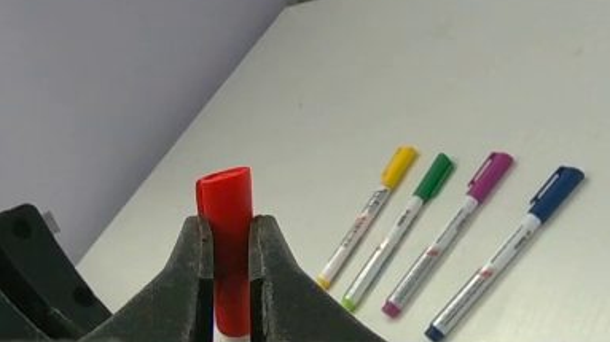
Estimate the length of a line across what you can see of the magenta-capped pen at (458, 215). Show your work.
Physical span ≈ 13.9 cm
Edges: (387, 313), (505, 153)
Span in the image = √((505 - 387)² + (313 - 153)²) = 199 px
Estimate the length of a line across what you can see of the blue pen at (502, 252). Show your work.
Physical span ≈ 13.9 cm
Edges: (429, 337), (575, 169)
Span in the image = √((575 - 429)² + (337 - 169)²) = 223 px
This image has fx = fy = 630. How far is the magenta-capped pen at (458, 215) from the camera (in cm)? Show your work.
Distance from the camera = focal length · physical span / span in the image = 630 · 13.9 / 199 = 44.0 cm
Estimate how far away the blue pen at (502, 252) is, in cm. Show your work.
Distance from the camera = focal length · physical span / span in the image = 630 · 13.9 / 223 = 39.3 cm
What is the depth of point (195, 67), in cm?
93.6
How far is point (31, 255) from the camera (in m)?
0.21
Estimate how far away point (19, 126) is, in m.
0.81
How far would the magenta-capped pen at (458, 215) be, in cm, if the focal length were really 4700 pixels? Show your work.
Distance from the camera = focal length · physical span / span in the image = 4700 · 13.9 / 199 = 328.3 cm
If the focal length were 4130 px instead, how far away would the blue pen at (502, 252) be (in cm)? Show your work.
Distance from the camera = focal length · physical span / span in the image = 4130 · 13.9 / 223 = 257.4 cm
